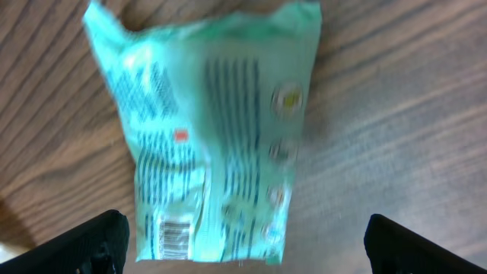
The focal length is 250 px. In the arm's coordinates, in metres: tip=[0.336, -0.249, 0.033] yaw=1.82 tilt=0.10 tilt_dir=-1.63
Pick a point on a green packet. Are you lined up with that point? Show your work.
Green packet: at (207, 78)
Going straight down, the gripper lands at: (245, 204)
Gap right in the image ~ -0.013 m
Gap up in the image ~ 0.054 m
Image right, in the arm's axes = (cos(yaw), sin(yaw)) = (cos(1.82), sin(1.82)) = (-0.247, 0.969)
Image up, in the arm's axes = (-sin(yaw), cos(yaw)) = (-0.969, -0.247)
Move = gap right * image right + gap up * image up = -0.013 * (-0.247, 0.969) + 0.054 * (-0.969, -0.247) = (-0.049, -0.026) m
New position = tip + move = (0.336, -0.249) + (-0.049, -0.026) = (0.287, -0.275) m
Length of the move = sqrt((-0.049)**2 + (-0.026)**2) = 0.055 m
Lined up (within 0.02 m)? 0.055 >= 0.02, so no
